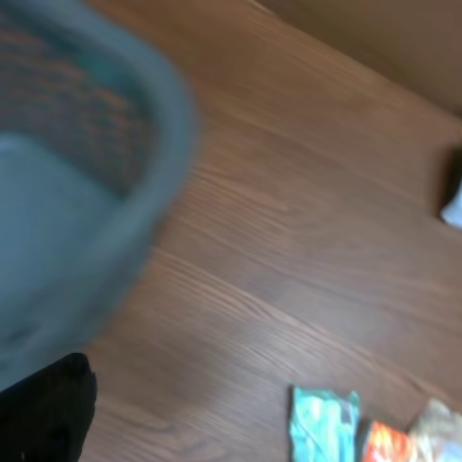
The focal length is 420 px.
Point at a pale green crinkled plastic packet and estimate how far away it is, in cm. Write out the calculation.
Position in the image: (326, 412)
Edge pixels: (290, 424), (355, 428)
Apparent size = sqrt((355 - 290)**2 + (428 - 424)**2) = 65 px
True size ~ 7.1 cm
Distance = focal length * true size / apparent size = 420 * 7.1 / 65 = 45.9 cm
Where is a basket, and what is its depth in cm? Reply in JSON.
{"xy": [37, 119], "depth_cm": 39.1}
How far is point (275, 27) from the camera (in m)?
0.605
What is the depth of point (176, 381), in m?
0.455
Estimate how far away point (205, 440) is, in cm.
44.6
